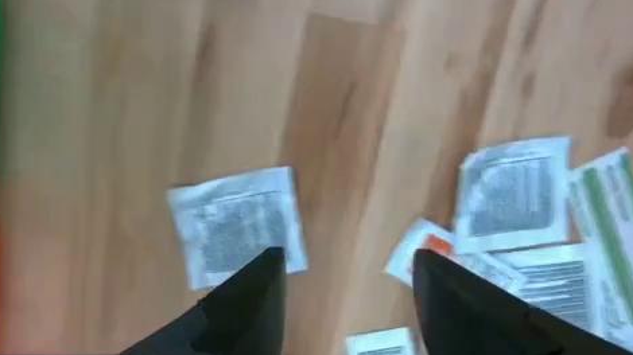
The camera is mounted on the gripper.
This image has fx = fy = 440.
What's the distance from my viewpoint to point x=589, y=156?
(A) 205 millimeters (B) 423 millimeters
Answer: (A)
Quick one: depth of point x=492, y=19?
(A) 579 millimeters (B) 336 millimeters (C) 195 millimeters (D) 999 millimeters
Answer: (C)
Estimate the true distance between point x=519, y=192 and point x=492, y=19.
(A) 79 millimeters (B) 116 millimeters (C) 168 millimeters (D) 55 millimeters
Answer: (A)
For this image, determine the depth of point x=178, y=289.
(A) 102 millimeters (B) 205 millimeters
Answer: (B)
